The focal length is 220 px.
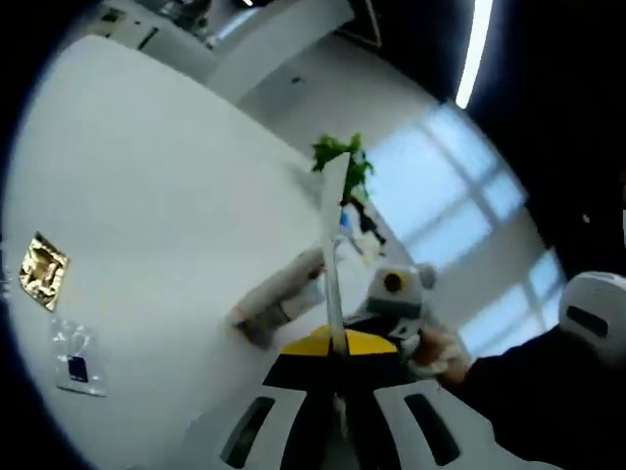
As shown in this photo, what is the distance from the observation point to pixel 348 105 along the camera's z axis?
7.849 feet

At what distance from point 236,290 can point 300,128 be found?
2.743 meters

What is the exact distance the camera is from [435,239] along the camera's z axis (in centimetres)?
215.1

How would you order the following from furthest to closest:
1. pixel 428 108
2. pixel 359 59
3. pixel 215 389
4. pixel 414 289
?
1. pixel 359 59
2. pixel 428 108
3. pixel 414 289
4. pixel 215 389

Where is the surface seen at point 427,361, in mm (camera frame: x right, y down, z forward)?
(159, 180, 235)

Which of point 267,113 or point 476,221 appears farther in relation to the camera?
point 267,113

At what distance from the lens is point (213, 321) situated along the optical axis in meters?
0.238

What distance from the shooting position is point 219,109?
2.475 feet

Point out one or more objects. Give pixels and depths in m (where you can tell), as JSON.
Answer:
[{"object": "dark square", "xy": [77, 367]}, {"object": "green plant", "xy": [356, 177], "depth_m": 1.041}, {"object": "white tube", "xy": [280, 294], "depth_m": 0.228}, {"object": "white table", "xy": [148, 183]}, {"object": "gold foil sachet", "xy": [43, 271]}]

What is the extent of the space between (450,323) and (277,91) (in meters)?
3.954

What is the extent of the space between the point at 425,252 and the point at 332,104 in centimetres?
219.5

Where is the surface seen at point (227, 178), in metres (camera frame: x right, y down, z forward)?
(-0.212, -0.140, 0.492)

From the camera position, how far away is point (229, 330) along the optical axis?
9.78 inches

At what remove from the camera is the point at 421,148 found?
215.5 cm

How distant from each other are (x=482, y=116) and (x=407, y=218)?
5.842 ft

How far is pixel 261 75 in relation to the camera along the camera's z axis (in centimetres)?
218.6

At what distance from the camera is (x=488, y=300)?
6.222ft

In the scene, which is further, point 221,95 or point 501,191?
point 221,95
